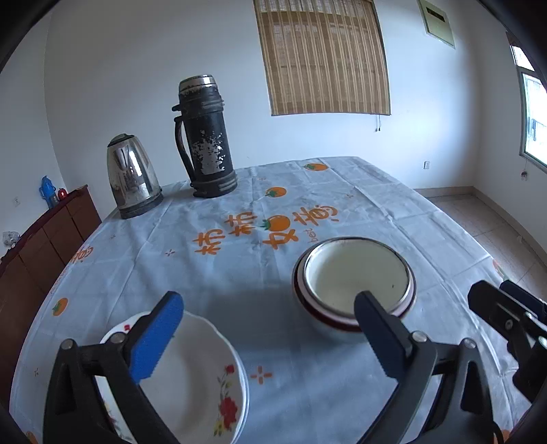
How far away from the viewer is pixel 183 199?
573 mm

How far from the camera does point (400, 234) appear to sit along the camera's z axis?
1.051ft

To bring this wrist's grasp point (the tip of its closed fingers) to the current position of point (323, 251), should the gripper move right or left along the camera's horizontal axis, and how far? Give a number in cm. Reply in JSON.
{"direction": "right", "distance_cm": 6.2}

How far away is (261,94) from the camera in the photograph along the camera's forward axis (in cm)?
145.7

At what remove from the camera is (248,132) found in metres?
1.635

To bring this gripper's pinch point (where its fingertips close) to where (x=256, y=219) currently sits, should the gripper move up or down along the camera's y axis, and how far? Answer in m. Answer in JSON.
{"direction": "up", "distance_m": 0.062}

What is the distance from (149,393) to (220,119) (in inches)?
22.11

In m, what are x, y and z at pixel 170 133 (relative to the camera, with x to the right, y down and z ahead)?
(-0.854, -0.885, 1.558)

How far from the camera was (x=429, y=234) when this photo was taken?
0.998 feet

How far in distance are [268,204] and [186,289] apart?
0.268 m

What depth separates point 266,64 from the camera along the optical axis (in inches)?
52.10

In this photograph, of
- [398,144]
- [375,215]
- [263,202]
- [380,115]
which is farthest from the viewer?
[398,144]

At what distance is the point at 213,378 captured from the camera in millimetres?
148

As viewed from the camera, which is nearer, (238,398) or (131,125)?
(238,398)

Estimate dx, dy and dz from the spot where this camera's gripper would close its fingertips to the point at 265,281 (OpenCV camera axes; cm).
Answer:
(-0.3, 3.0, 14.8)

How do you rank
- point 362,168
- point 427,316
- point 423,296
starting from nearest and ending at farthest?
point 427,316, point 423,296, point 362,168

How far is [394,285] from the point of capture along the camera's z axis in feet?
0.573

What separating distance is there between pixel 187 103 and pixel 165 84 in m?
1.475

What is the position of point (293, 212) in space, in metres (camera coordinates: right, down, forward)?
(0.053, -0.044, 0.425)

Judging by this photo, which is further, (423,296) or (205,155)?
(205,155)

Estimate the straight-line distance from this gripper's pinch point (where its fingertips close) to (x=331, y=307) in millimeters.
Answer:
61

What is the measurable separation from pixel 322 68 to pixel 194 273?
1.913m

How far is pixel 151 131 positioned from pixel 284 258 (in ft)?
6.155

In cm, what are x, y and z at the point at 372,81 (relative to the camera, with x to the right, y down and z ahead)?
(97.6, -142.2, 137.6)

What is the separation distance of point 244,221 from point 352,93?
5.971 feet

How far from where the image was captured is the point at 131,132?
1.485m

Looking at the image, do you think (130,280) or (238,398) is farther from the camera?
(130,280)
